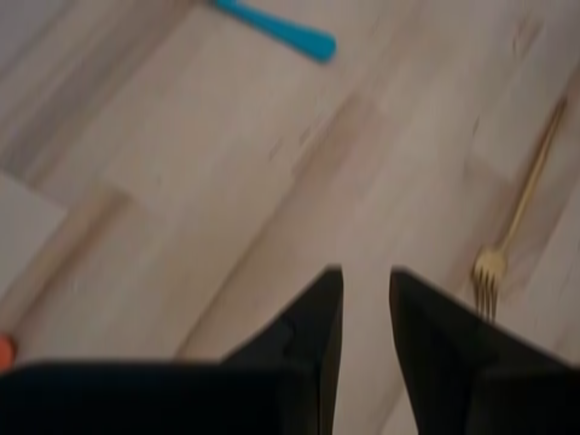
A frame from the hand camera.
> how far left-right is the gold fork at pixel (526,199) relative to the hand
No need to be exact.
Right by 5 inches
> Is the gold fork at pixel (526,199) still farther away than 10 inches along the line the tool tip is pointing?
No
